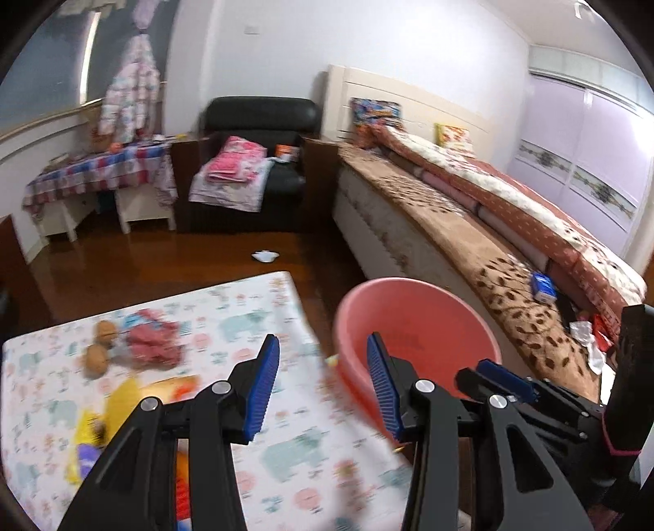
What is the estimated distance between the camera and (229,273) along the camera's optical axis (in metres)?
1.119

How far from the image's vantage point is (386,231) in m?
0.886

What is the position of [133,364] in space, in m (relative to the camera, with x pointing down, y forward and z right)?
(0.101, 0.216, -0.222)

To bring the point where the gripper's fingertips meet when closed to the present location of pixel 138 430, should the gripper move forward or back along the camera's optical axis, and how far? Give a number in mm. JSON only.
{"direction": "back", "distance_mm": 81}

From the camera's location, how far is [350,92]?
1473 mm

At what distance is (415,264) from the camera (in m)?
0.726

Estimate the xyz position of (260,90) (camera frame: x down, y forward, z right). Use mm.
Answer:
(-1382, 1443, -473)

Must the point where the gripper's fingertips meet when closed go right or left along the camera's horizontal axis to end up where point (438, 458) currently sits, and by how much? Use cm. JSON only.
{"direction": "right", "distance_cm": 2.9}

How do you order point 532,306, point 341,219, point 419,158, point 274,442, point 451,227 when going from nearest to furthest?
point 274,442 → point 532,306 → point 451,227 → point 419,158 → point 341,219

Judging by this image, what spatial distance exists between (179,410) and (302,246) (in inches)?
51.75

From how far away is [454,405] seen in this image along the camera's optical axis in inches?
2.59

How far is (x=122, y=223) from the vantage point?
1194 mm

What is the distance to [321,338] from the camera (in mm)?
928

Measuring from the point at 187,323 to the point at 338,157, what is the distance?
1204mm

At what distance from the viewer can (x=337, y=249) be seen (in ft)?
4.538

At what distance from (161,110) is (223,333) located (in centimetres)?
197.5

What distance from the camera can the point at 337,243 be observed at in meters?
1.432

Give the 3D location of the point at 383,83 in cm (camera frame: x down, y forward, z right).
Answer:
(-147.3, 146.0, 44.3)

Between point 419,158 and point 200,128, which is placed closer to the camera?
point 419,158

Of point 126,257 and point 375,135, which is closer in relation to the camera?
point 126,257

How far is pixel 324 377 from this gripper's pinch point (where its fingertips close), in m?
0.144

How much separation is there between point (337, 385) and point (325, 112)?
6.020 feet

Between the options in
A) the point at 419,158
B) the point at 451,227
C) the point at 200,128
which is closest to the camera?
the point at 451,227

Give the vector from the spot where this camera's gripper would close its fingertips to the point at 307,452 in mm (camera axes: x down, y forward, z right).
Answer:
(127, 61, -15)

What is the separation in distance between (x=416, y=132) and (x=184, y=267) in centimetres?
195.9

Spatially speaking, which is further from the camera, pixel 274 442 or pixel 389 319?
pixel 389 319

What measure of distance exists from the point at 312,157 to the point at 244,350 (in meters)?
1.164
